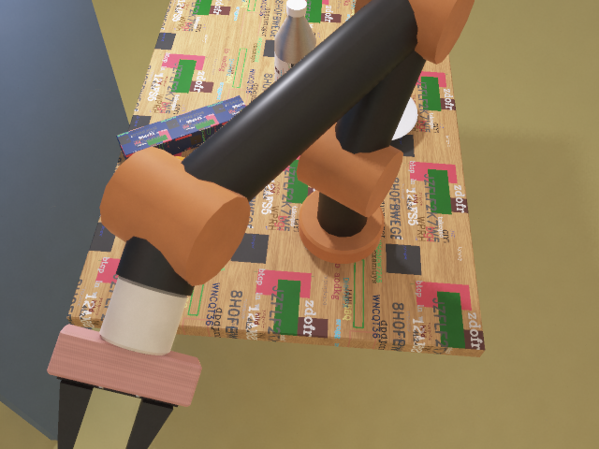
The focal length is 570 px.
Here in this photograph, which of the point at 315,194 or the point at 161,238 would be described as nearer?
the point at 161,238

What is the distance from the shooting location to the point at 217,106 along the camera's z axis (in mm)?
971

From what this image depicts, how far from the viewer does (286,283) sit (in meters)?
0.824

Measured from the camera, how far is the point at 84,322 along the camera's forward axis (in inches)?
31.21

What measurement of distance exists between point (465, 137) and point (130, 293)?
64.99 inches

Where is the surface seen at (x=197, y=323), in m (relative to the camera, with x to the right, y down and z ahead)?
(-0.140, 0.136, 0.786)

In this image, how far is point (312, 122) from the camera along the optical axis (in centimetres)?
57.4

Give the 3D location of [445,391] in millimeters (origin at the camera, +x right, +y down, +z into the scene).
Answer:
(374, 426, 1457)

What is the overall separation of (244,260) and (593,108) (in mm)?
1731

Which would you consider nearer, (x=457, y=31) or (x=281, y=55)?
(x=457, y=31)

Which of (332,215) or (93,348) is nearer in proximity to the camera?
(93,348)

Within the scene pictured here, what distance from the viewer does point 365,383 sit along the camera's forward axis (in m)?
1.462

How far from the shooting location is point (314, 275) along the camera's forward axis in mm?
833

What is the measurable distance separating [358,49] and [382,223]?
1.046 ft

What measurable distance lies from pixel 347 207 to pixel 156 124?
38.5 cm

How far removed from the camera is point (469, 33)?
228.2 centimetres

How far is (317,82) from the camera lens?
57.5cm
